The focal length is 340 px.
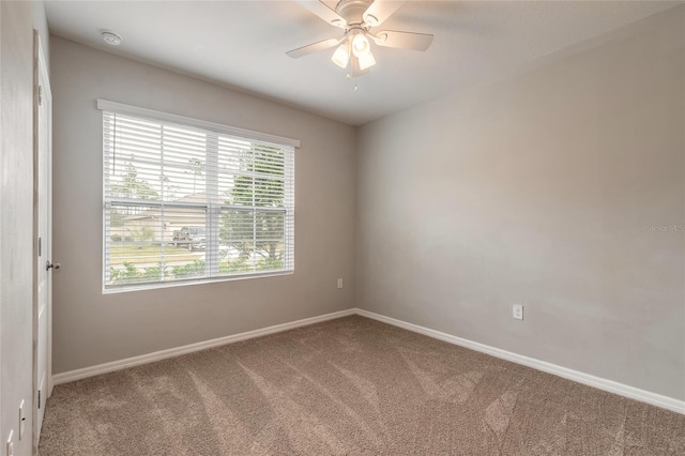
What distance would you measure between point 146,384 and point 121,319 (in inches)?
23.0

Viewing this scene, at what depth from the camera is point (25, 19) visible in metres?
1.39

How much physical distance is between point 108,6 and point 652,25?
3.46 m

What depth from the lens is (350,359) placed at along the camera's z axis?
2.91 meters

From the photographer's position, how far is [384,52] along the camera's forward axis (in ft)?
8.54

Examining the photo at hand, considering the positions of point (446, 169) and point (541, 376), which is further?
point (446, 169)

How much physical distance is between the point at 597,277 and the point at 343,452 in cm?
213

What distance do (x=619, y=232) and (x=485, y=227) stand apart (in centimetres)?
97

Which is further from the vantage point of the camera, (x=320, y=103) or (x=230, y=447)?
(x=320, y=103)

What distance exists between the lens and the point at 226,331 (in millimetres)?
3252

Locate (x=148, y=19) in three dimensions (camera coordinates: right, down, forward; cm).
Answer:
(-126, -135, 221)

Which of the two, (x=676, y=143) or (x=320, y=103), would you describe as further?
(x=320, y=103)

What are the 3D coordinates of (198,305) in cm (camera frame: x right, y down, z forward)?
(-131, 71, 308)

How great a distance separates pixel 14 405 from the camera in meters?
1.22

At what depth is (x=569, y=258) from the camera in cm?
259

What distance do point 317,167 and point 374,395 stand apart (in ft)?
8.36

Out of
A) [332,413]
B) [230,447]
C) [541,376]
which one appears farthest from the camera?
[541,376]

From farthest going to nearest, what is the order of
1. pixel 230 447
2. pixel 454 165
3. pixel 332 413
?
pixel 454 165
pixel 332 413
pixel 230 447

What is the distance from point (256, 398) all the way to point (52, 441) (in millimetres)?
1064

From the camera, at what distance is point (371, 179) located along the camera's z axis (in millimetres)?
4184

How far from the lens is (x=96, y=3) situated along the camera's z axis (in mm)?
2053

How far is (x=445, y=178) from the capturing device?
342 cm

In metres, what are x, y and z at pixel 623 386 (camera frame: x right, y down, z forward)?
(1.93, 1.09, 2.33)
